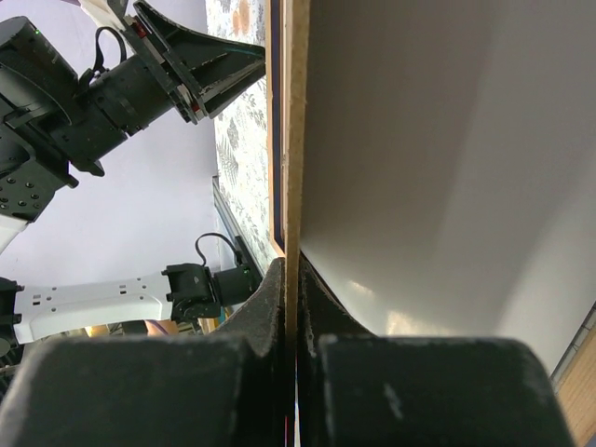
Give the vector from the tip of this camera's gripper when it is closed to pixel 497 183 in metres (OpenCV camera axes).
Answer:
(0.094, -0.036, 0.017)

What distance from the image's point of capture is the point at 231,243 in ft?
2.325

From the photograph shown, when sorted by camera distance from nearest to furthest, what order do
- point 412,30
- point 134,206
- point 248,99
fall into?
1. point 412,30
2. point 248,99
3. point 134,206

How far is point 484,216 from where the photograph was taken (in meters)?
0.176

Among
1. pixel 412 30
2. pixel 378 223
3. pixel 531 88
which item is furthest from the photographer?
pixel 378 223

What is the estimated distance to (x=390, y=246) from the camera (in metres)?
0.252

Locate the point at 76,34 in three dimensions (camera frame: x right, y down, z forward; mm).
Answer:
(-366, -317, 602)

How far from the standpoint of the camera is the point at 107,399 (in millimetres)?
31

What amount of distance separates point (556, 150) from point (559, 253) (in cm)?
4.1

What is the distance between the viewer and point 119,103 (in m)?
0.326

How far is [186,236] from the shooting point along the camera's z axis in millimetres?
920

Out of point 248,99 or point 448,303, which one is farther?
point 248,99

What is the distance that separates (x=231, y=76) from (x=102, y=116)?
12.3 cm

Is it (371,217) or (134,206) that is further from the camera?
(134,206)

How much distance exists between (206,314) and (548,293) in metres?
0.506

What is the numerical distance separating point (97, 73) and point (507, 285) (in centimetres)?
36.2

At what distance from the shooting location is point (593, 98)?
0.409 ft

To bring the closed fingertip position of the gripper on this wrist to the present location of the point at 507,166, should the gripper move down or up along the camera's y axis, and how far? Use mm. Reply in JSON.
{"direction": "up", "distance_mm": 43}

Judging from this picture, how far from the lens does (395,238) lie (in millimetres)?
246

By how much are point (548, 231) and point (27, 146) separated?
37.8cm

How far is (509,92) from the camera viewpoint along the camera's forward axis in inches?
5.98

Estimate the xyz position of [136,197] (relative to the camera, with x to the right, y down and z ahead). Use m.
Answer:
(-0.355, -0.060, 0.808)

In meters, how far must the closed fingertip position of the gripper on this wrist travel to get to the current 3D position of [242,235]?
0.540

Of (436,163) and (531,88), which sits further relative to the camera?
(436,163)

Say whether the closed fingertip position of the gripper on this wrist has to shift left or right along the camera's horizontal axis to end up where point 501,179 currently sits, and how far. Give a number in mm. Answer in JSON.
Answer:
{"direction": "right", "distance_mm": 95}

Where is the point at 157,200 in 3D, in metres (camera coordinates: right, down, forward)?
(-0.317, -0.055, 0.833)

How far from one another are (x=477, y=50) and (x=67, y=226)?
848 millimetres
